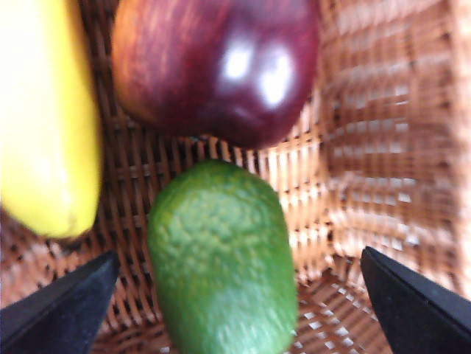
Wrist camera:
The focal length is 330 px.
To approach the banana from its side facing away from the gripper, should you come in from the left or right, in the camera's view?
Left.

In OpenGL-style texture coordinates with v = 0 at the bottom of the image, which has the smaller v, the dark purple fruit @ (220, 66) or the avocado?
The avocado.

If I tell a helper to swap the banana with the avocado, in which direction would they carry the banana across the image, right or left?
Right.

